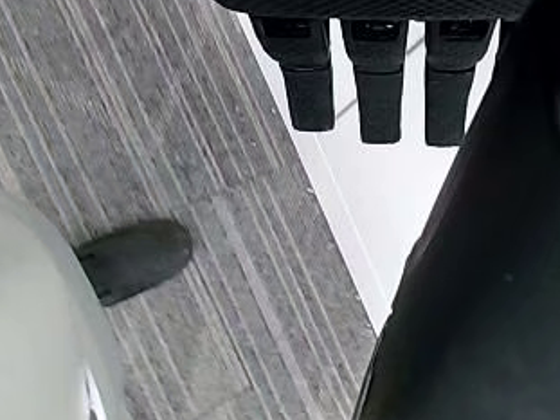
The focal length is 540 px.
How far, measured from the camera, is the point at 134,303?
65.1cm

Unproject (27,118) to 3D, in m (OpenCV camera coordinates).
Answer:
(-0.261, -0.100, 0.653)

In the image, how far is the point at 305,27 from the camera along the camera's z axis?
115 mm

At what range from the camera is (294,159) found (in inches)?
27.29

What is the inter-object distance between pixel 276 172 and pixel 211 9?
21.4 cm

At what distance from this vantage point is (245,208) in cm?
68.0

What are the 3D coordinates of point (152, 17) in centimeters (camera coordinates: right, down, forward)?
(-14.6, -22.8, 67.9)

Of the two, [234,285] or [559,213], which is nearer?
[559,213]

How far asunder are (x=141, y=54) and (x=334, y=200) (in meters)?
0.282

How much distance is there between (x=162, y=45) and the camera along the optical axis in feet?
2.228

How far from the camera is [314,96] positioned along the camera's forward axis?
0.507 feet

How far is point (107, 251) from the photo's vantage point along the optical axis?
2.068ft

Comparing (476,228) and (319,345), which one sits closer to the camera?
(476,228)

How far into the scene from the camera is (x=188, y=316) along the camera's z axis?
658 millimetres

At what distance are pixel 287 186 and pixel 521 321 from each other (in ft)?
2.114

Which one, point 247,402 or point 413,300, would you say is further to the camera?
point 247,402

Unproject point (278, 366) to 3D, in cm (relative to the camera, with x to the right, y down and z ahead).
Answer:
(0.1, 18.5, 66.9)

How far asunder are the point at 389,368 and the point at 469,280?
0.018 m

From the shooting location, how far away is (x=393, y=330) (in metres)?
0.060

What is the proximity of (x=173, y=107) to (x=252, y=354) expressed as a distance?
1.000ft
